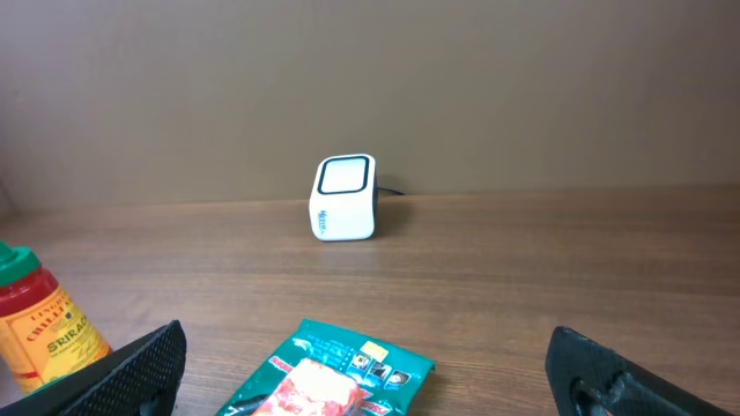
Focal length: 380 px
Would denying that the green pouch at pixel 386,369 is to the right of the bottle at pixel 52,344 be a mistake?
yes
An instruction says 'move ___ from the bottle at pixel 52,344 to reach the green pouch at pixel 386,369' in the camera's view. Which word would make it wrong, right or left?
left
